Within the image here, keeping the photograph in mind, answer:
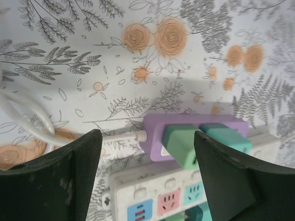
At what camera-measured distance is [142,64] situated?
200mm

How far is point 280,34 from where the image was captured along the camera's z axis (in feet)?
0.904

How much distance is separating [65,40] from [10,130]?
3.83 inches

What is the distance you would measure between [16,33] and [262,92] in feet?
1.120

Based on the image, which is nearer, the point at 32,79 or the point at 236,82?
the point at 32,79

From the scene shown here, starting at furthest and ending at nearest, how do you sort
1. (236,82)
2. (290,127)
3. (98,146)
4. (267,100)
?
(290,127)
(267,100)
(236,82)
(98,146)

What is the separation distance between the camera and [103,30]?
0.173 m

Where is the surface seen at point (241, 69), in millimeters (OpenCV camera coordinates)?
(141, -61, 264)

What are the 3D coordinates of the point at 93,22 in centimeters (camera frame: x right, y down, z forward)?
(-4.9, -8.3, 16.8)

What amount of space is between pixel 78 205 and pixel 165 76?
162 mm

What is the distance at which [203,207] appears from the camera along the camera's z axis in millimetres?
301

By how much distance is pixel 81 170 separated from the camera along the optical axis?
0.339 ft

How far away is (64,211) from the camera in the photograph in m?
0.084

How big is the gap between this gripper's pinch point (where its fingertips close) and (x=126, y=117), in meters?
0.068

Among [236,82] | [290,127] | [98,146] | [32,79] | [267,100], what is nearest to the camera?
[98,146]

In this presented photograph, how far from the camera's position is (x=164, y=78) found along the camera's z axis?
216 mm

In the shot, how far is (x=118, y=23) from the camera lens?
0.579 ft

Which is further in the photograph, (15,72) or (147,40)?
(147,40)

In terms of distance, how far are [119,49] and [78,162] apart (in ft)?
0.413

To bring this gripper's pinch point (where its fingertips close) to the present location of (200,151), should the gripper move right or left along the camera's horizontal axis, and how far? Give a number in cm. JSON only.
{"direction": "right", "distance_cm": 3.8}

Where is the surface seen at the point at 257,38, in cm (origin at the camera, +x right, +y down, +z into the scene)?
(16.2, -10.4, 25.9)

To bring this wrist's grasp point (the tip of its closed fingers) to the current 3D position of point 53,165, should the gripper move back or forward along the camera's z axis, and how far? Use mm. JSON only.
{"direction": "back", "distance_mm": 74}

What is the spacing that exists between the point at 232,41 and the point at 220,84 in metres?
0.059

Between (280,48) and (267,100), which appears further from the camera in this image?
(267,100)

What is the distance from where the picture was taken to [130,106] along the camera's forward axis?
210mm

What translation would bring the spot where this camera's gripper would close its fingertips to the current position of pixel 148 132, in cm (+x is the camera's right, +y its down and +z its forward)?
(0.2, 0.6, 6.2)
